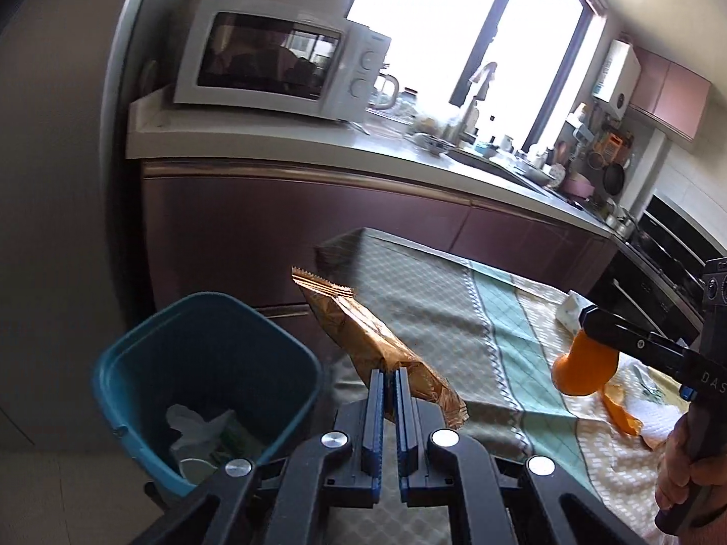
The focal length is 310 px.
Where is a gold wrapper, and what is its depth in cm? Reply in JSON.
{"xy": [370, 343], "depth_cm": 13.1}
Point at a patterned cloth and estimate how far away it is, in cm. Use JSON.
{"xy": [485, 325], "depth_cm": 35.1}
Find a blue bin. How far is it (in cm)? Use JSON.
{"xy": [207, 355], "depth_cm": 32.8}
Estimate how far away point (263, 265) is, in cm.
55.6
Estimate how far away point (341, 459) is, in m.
0.074
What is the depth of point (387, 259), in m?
0.387
